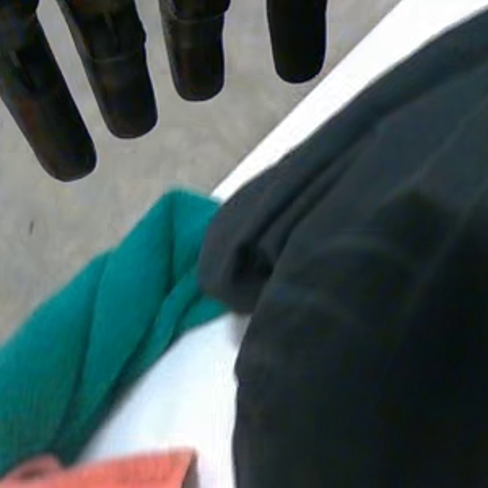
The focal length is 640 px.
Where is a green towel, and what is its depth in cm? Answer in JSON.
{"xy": [49, 386], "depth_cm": 35.6}
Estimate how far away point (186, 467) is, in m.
0.278
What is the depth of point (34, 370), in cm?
35.1
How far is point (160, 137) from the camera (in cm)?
64.5
